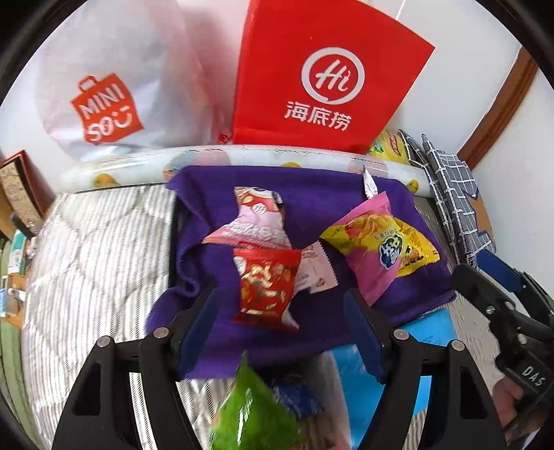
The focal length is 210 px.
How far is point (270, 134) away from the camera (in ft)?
0.926

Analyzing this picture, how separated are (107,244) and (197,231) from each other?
0.117 metres

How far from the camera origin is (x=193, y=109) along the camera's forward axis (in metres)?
0.218

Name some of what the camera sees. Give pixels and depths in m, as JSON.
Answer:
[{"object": "pink-and-white packet", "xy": [253, 222], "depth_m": 0.180}, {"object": "green packet", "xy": [249, 412], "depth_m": 0.090}, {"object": "purple cloth", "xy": [312, 208], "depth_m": 0.270}, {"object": "red packet", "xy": [267, 284], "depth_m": 0.162}]

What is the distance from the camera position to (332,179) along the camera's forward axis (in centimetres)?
28.1

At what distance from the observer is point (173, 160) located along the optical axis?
0.709 feet

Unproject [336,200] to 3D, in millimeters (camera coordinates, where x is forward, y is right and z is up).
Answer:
(287, 77, 49)

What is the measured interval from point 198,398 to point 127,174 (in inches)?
10.04

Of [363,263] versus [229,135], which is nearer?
[363,263]

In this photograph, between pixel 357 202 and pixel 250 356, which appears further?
pixel 357 202

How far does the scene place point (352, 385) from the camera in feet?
0.376

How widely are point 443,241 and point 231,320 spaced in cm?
39.5

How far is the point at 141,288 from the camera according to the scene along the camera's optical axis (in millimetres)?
173

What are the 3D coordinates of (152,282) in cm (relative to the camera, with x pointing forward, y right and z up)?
(17.8, -12.6, -4.7)

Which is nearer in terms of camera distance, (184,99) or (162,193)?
(184,99)

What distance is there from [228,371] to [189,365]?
7.3cm

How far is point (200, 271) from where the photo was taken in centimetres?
18.9

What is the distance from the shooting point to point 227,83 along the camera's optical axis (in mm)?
283
